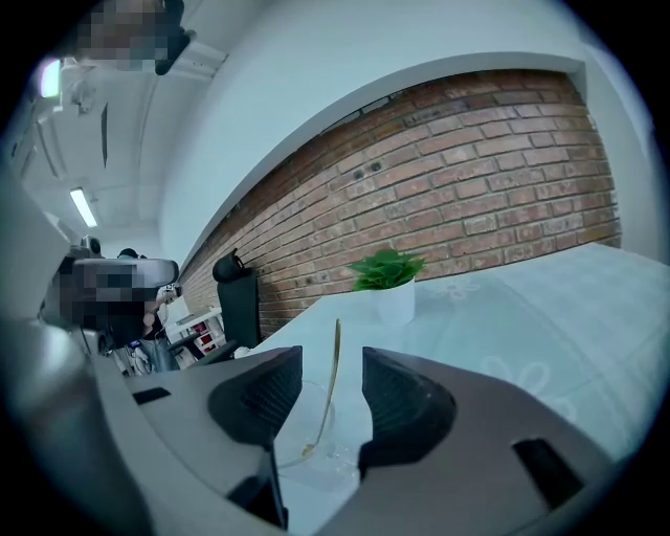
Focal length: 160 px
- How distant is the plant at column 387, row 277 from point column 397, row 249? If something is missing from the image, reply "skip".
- about 0.289 m
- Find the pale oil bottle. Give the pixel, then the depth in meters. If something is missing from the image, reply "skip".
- skip
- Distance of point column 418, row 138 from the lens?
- about 0.397 m
